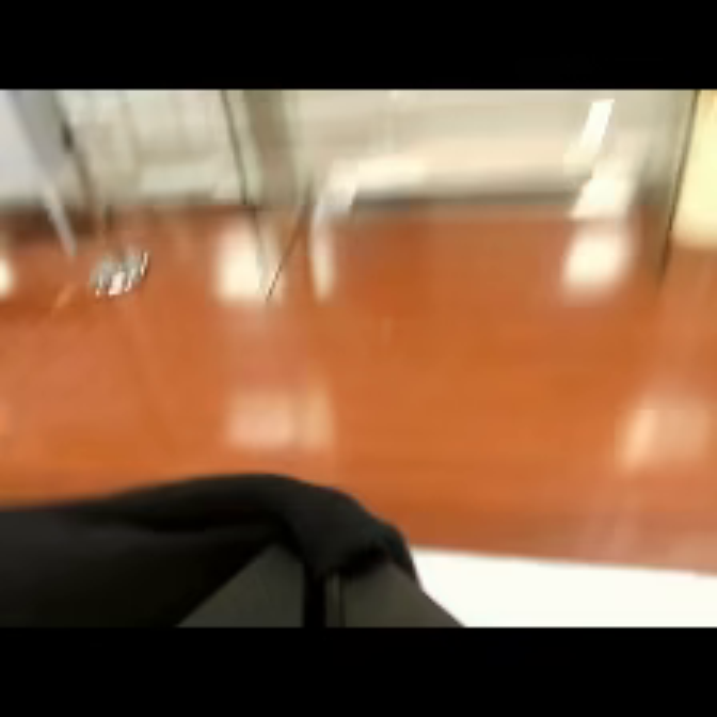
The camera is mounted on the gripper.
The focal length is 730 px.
* **pixel 494,574 depth (from camera) (millimeters):** 870
